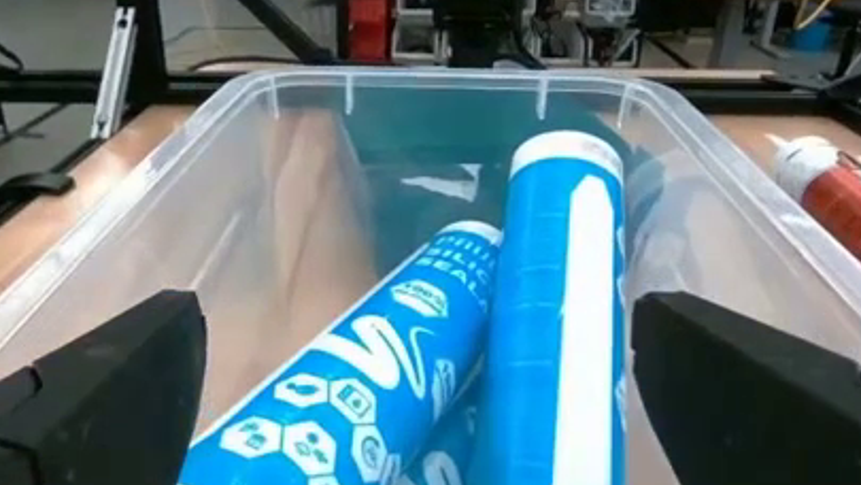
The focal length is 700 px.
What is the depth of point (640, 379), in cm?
10.0
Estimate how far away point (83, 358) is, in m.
0.08
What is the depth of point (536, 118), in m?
0.31
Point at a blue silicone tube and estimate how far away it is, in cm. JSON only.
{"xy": [313, 447], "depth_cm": 16.3}
